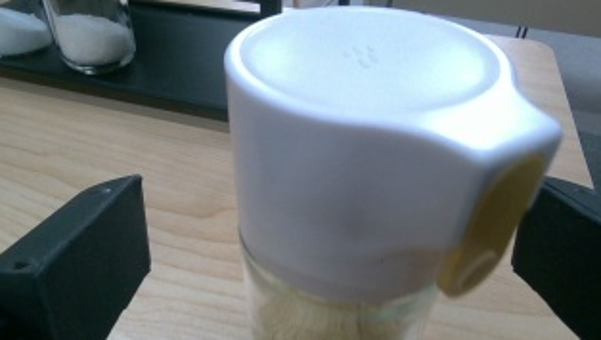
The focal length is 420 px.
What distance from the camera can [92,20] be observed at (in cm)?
30.5

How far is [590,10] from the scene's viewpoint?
1292 millimetres

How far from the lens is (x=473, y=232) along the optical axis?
69 millimetres

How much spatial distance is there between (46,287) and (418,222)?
0.059 metres

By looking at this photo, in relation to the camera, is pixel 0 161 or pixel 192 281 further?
pixel 0 161

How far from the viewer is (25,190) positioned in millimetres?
242

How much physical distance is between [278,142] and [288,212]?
0.016 metres

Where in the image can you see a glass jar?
(370, 174)

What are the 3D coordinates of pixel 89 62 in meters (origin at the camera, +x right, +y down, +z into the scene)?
(-0.167, -0.085, 0.323)

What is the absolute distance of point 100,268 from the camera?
7.4 cm

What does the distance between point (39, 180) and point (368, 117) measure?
0.818 feet

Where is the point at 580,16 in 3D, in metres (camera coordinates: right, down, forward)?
(0.886, -0.487, 1.310)

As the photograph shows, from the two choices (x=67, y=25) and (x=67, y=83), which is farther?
(x=67, y=83)

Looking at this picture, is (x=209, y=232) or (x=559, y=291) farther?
(x=209, y=232)

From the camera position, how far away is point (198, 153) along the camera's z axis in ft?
0.894

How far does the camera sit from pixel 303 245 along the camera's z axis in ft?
0.283

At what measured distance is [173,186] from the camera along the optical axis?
24.6 cm

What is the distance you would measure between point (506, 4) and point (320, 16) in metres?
1.514
